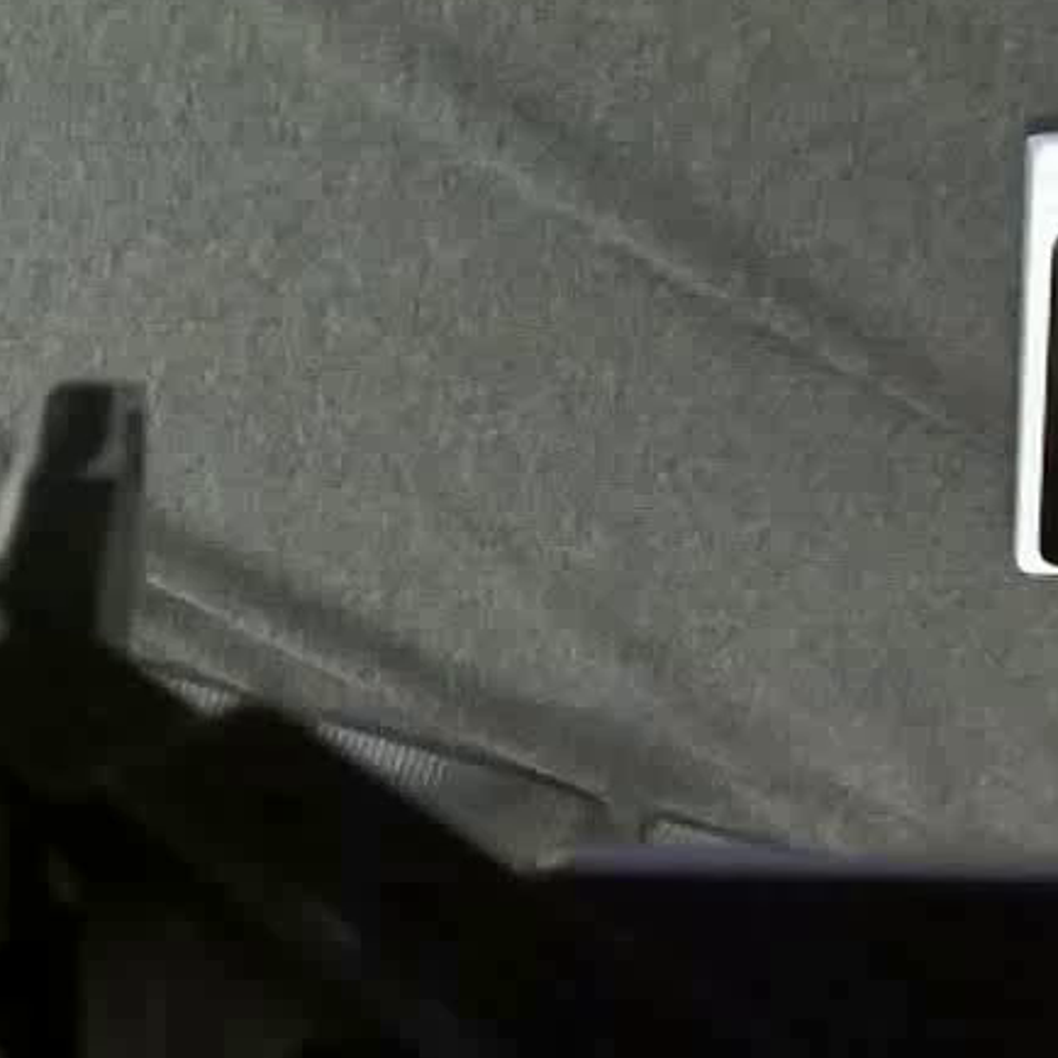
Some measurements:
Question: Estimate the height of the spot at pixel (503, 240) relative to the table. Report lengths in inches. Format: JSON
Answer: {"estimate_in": 0.0}

